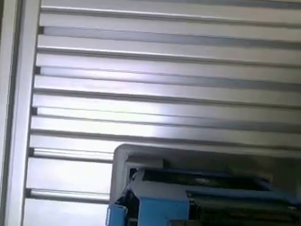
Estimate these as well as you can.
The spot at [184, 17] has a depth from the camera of 34.1 cm.
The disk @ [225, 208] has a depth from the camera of 18.8 cm.
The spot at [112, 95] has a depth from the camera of 34.5 cm.
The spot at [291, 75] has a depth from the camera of 33.6 cm.
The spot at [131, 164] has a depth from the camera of 29.9 cm.
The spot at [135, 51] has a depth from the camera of 34.3 cm.
